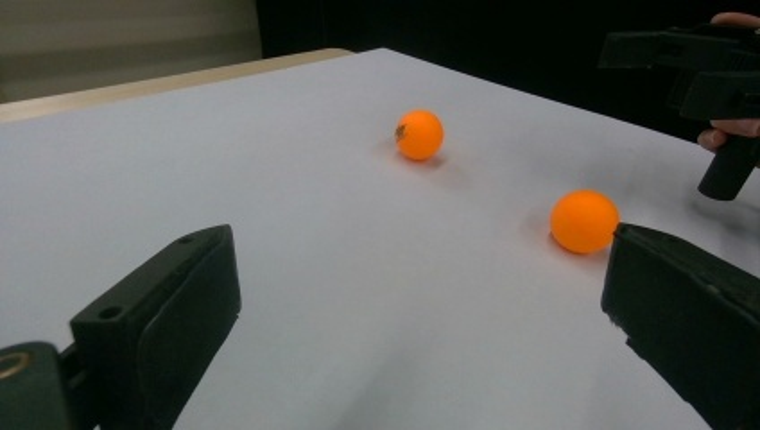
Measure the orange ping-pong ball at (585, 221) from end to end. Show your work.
Actual size ≈ 3.9 cm
Edges: (585, 190), (585, 253)
Size in the image = 253 - 190 = 63 px
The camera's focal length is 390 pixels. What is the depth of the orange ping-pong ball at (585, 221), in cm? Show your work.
Depth = focal length * actual size / size in the image = 390 * 3.9 / 63 = 24.1 cm
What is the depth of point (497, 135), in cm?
39.0
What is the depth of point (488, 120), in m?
0.42
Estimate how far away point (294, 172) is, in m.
0.29
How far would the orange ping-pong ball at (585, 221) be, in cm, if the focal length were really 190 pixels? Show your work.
Depth = focal length * actual size / size in the image = 190 * 3.9 / 63 = 11.8 cm
